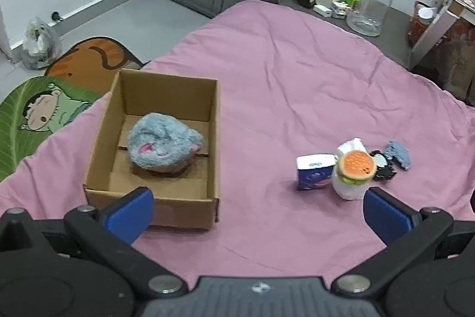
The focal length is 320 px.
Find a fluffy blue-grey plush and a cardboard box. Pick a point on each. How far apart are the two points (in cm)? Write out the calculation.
Fluffy blue-grey plush: pixel (164, 146), depth ~ 40.6 cm
Cardboard box: pixel (102, 152), depth ~ 37.5 cm
Gap in the image plane ~ 7.7 cm
Depth gap = 40.6 - 37.5 = 3.1 cm
Straight-line distance = sqrt(gap in the image plane**2 + depth gap**2) = sqrt(7.7**2 + 3.1**2) = 8.3 cm
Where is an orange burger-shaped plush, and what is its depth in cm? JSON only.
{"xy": [356, 163], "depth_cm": 41.9}
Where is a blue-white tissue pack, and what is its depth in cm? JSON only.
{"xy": [316, 172], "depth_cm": 42.5}
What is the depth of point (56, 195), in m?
0.366
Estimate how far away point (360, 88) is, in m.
0.665
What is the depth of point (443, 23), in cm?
71.4
